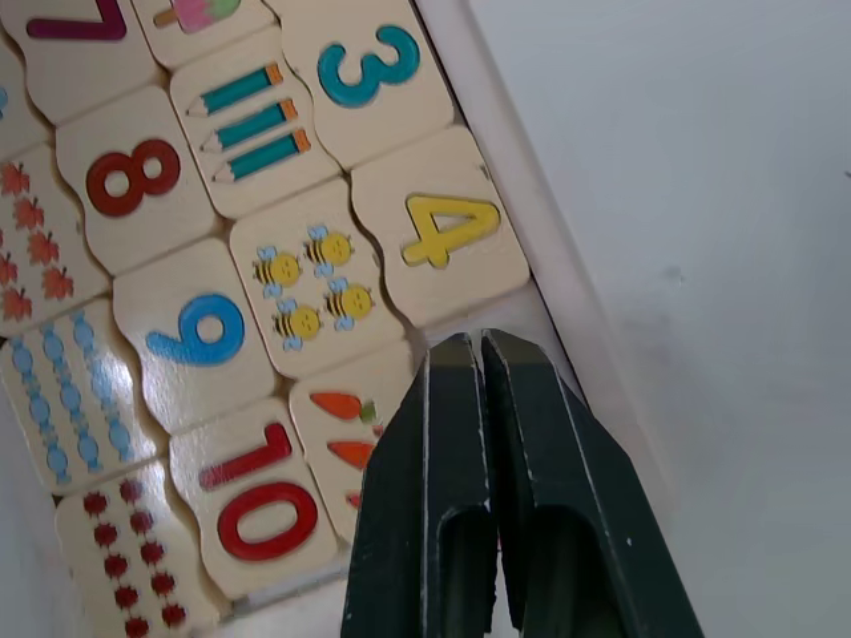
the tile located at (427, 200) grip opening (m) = 0.026
